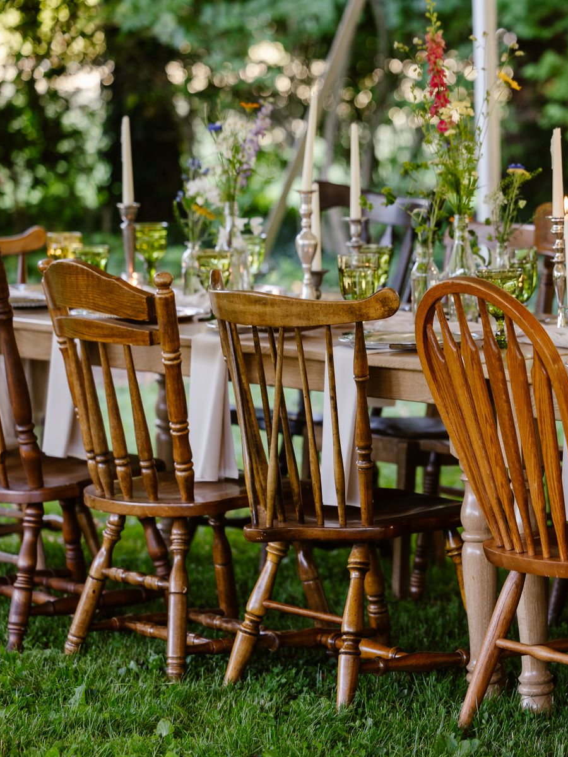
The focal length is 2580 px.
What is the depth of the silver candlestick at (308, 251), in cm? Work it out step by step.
Edges: (306, 190), (306, 298)
True size: about 26.8 cm
Size in the image = 298 - 190 = 108 px
Distance = focal length * true size / size in the image = 2580 * 26.8 / 108 = 640.2 cm
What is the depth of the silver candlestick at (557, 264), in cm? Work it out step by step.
Edges: (557, 215), (562, 327)
True size: about 24.7 cm
Size in the image = sqrt((562 - 557)^2 + (327 - 215)^2) = 112 px
Distance = focal length * true size / size in the image = 2580 * 24.7 / 112 = 569.0 cm
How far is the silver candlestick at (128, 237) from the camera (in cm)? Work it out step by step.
Edges: (125, 203), (133, 282)
True size: about 22.9 cm
Size in the image = sqrt((133 - 125)^2 + (282 - 203)^2) = 79 px
Distance = focal length * true size / size in the image = 2580 * 22.9 / 79 = 747.9 cm
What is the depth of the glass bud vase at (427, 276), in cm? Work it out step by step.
Edges: (417, 242), (417, 306)
True size: about 14.9 cm
Size in the image = 306 - 242 = 64 px
Distance = focal length * true size / size in the image = 2580 * 14.9 / 64 = 600.7 cm
